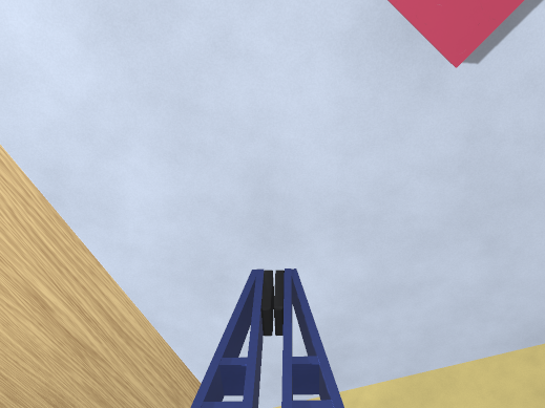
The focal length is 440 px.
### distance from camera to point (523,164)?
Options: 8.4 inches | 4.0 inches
8.4 inches

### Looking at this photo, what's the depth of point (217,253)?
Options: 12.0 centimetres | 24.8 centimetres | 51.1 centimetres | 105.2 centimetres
24.8 centimetres

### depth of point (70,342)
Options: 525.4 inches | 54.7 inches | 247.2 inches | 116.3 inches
54.7 inches

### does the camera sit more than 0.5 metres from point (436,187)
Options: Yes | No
No

